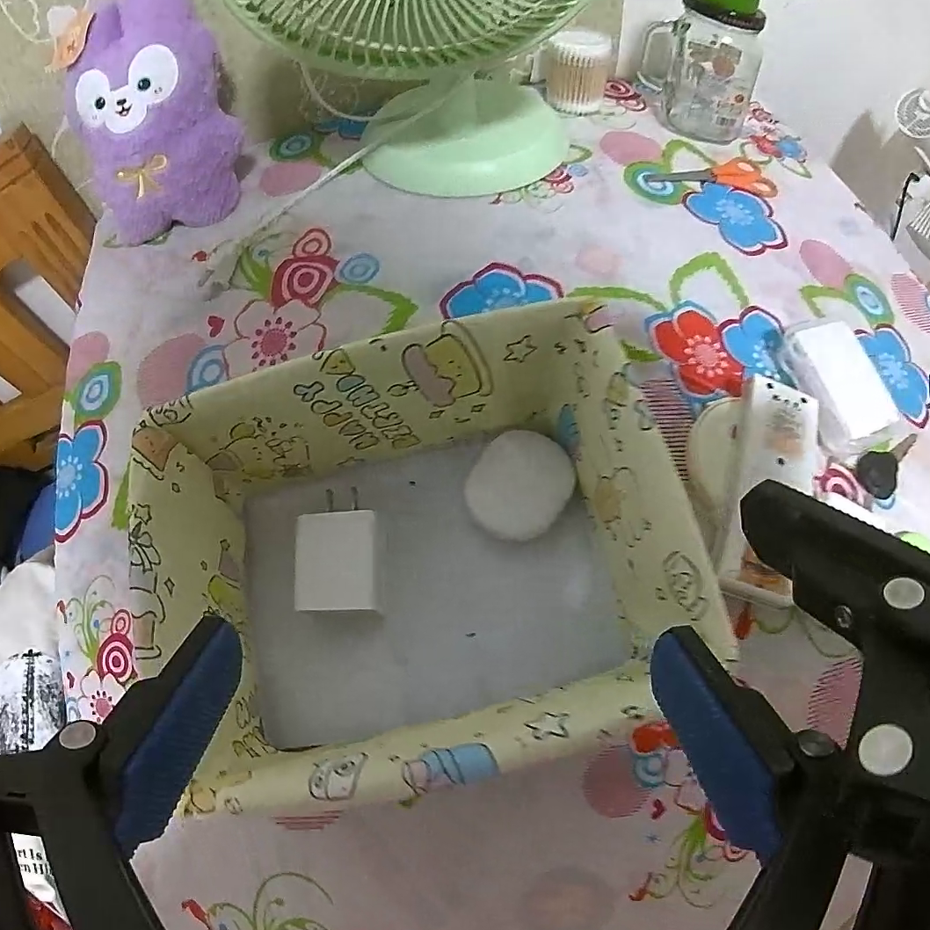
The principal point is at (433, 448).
<question>What is the 3D position of the white charger relative to the camera, given as x, y, z in meters with axes x right, y down, z forward?</question>
<answer>(-0.048, 0.039, 0.238)</answer>
